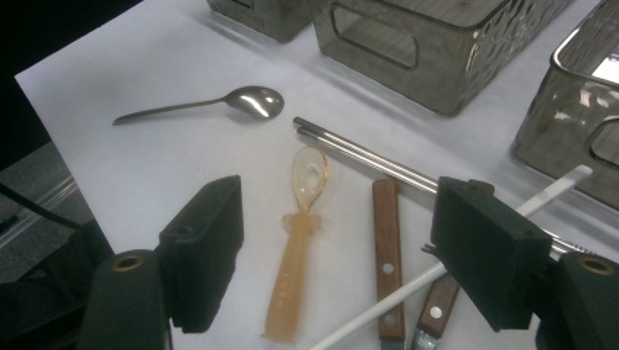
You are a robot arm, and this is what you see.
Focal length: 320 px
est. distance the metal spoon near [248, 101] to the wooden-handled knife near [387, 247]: 17.7 centimeters
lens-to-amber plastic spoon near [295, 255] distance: 19.6 centimeters
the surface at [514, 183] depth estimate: 20.3 centimeters
